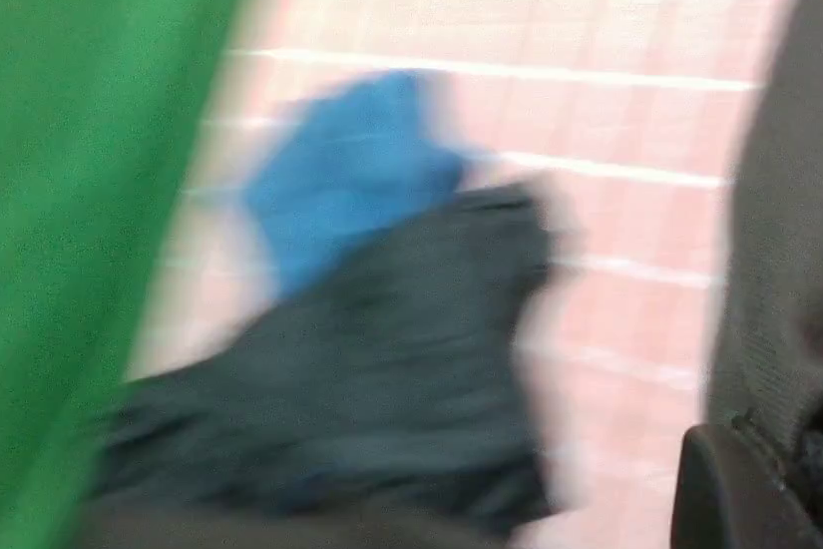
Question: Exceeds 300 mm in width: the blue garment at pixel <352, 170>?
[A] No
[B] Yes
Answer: [A] No

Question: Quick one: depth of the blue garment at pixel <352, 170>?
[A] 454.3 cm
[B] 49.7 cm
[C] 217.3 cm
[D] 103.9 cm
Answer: [B] 49.7 cm

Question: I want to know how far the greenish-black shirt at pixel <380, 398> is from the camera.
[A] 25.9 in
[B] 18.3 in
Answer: [B] 18.3 in

